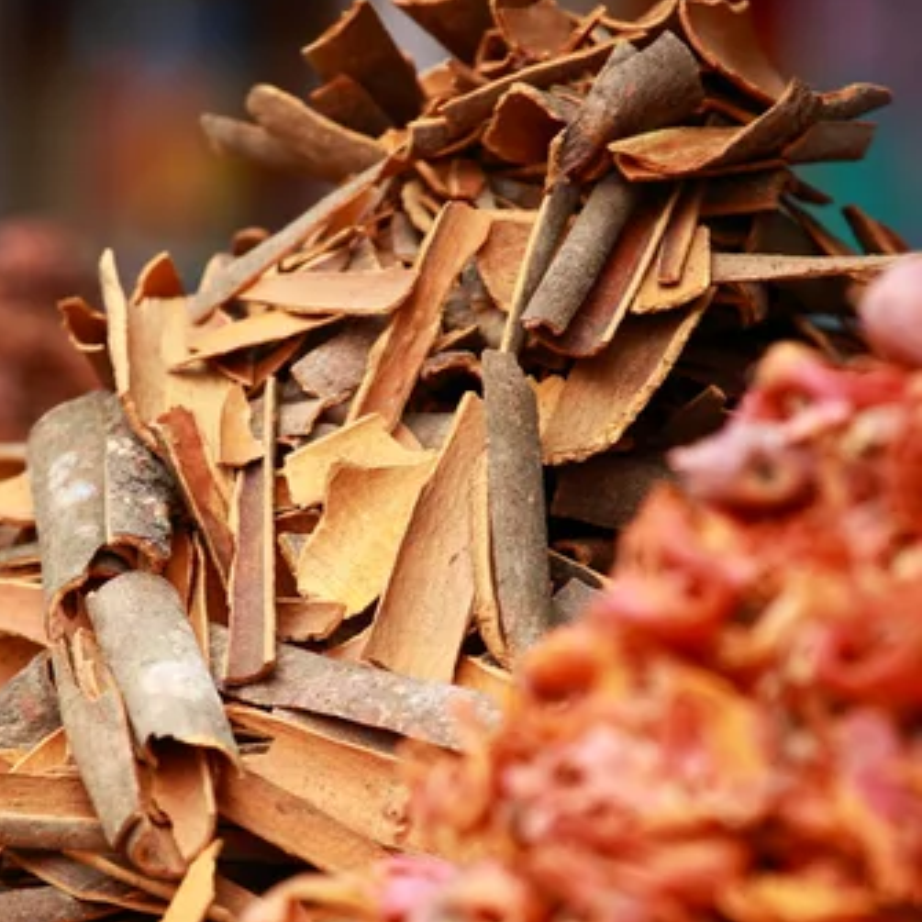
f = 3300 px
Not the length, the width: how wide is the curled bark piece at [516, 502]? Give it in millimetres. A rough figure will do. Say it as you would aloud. eleven millimetres
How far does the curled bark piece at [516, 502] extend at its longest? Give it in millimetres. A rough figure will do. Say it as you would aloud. sixty millimetres
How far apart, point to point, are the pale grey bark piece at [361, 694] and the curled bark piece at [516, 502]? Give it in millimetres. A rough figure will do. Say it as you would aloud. fifty-three millimetres
